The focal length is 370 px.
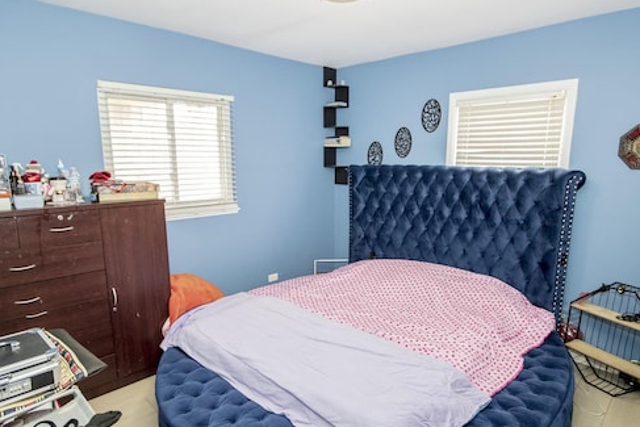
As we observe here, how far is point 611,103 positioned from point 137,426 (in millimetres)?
3754

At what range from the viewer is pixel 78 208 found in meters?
2.41

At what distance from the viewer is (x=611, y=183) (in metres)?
2.55

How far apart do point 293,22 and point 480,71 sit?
1.59 meters

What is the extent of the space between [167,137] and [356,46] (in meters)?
1.83

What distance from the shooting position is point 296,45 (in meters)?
3.35

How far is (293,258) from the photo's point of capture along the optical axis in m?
4.18

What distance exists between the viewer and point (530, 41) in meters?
2.84

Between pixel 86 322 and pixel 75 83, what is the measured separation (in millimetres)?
1630

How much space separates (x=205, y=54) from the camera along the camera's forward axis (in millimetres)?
3268

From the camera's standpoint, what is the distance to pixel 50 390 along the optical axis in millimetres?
1053

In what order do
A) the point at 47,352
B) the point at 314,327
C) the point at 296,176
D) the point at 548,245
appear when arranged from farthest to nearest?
the point at 296,176 → the point at 548,245 → the point at 314,327 → the point at 47,352

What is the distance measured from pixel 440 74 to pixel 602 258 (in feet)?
6.52

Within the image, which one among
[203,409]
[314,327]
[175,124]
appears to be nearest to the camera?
[203,409]

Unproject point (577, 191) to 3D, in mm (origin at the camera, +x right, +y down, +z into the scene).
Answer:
(1878, -160, 2651)

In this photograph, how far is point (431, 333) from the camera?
218 cm

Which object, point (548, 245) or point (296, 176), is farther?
point (296, 176)

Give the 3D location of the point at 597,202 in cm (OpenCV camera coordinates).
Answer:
(200, -7, 261)

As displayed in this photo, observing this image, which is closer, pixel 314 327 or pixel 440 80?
pixel 314 327

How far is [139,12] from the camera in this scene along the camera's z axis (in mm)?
2648

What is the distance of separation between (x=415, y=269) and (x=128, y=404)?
2.29 metres

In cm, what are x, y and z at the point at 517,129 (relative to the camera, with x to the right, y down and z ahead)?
(161, -68, 300)

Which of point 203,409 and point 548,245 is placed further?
point 548,245
